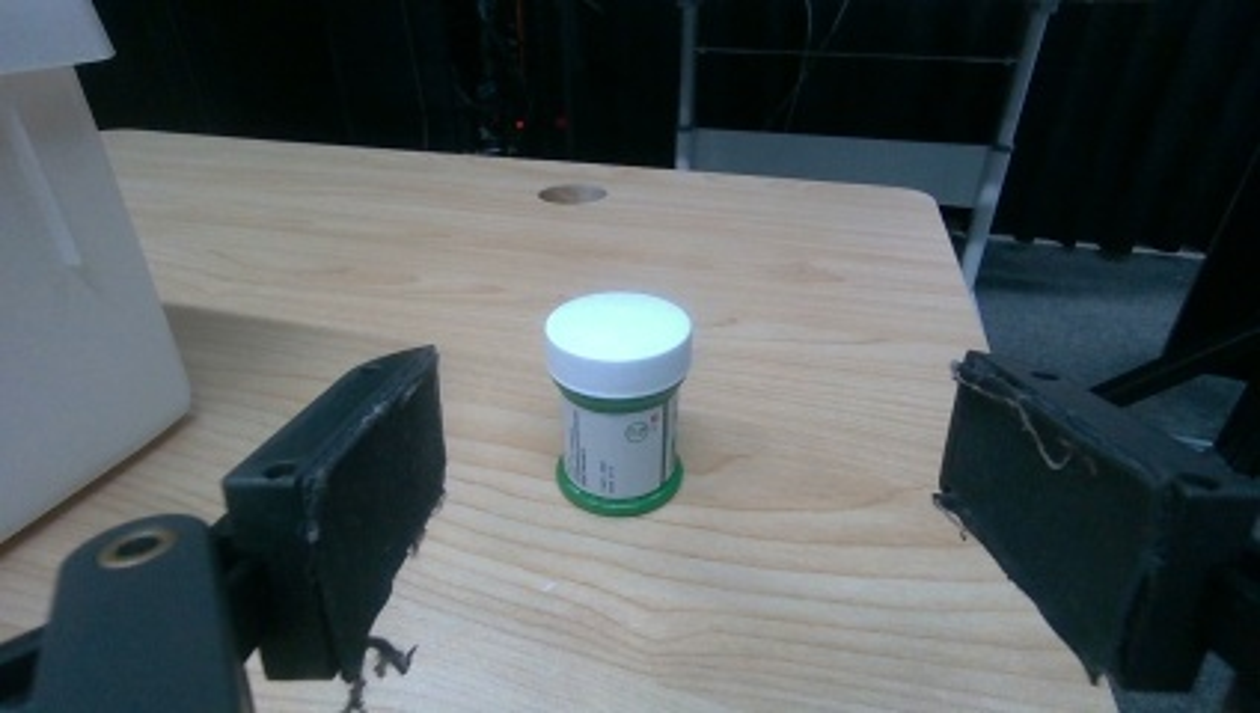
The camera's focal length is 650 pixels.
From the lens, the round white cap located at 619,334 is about 16.9 cm away.
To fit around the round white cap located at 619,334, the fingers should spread 3.7 cm.
